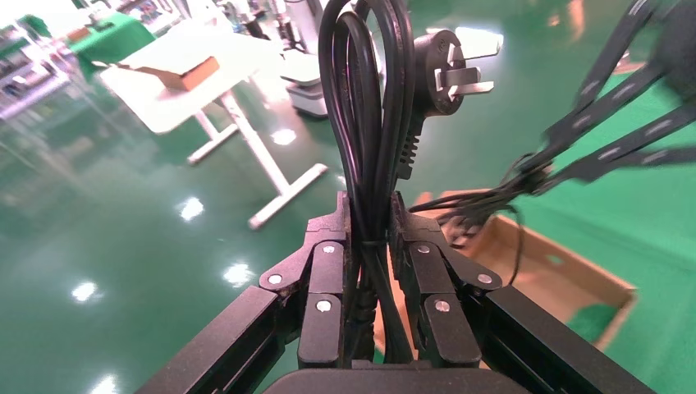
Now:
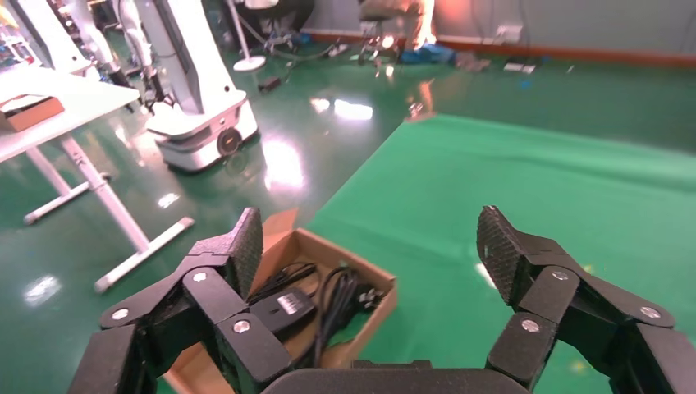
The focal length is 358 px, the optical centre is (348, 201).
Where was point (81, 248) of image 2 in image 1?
[233, 188]
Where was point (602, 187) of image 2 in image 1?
out of view
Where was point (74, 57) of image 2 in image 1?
[207, 7]
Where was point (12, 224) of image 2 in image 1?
[180, 165]
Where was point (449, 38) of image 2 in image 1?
out of view
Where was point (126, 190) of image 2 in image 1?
[263, 135]
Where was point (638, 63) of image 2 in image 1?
out of view
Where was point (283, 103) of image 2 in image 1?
hidden
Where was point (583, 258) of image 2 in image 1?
out of view
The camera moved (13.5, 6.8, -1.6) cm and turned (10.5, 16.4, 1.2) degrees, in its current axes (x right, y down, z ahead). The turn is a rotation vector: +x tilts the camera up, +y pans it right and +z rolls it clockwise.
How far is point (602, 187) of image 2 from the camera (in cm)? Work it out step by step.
Same point in image 1: out of view, so can't triangulate
Estimated depth: about 57.6 cm
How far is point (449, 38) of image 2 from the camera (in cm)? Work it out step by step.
Same point in image 1: out of view, so can't triangulate
Estimated depth: about 316.6 cm
